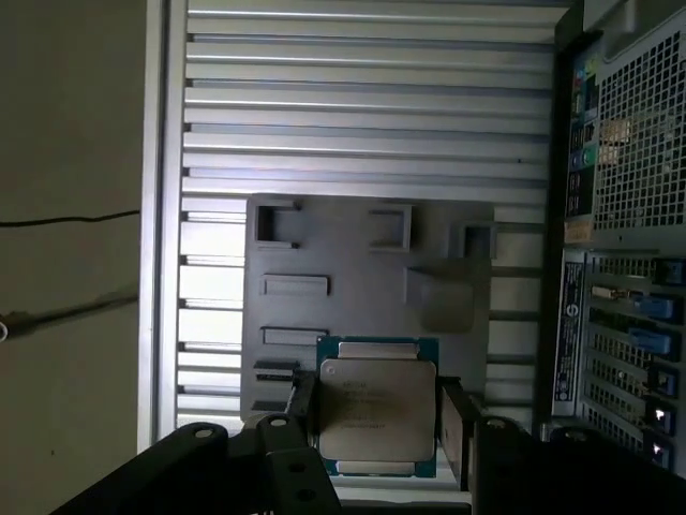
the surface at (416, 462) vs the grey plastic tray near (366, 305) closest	The surface at (416, 462).
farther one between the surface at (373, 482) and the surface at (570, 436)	The surface at (373, 482).
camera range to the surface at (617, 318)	30.8cm.
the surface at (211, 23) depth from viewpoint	37.5cm.
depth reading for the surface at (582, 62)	33.6cm.
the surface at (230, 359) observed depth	38.5cm.
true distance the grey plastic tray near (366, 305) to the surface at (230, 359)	13.3cm.
